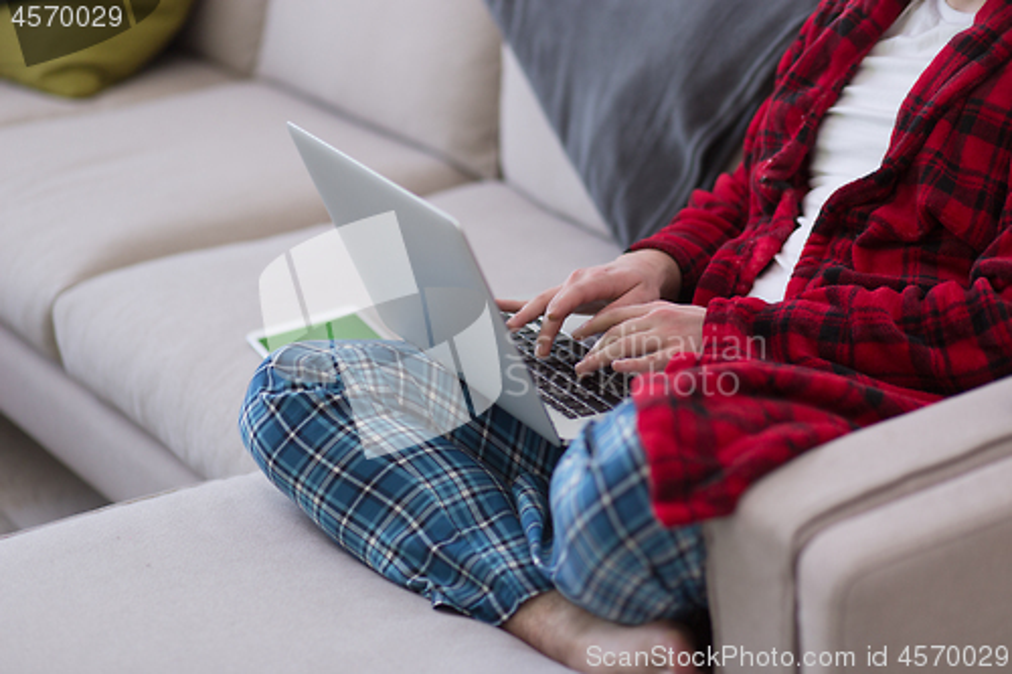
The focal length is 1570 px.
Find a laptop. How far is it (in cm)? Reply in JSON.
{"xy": [450, 298], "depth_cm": 153.3}
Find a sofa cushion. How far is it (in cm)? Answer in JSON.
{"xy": [217, 304], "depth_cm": 223.7}
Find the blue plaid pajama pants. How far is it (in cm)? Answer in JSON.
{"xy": [466, 488], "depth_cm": 165.3}
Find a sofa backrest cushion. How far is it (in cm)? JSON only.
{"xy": [539, 152], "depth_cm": 256.2}
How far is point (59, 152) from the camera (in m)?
2.809
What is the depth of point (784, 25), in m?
2.083
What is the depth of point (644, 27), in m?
2.271
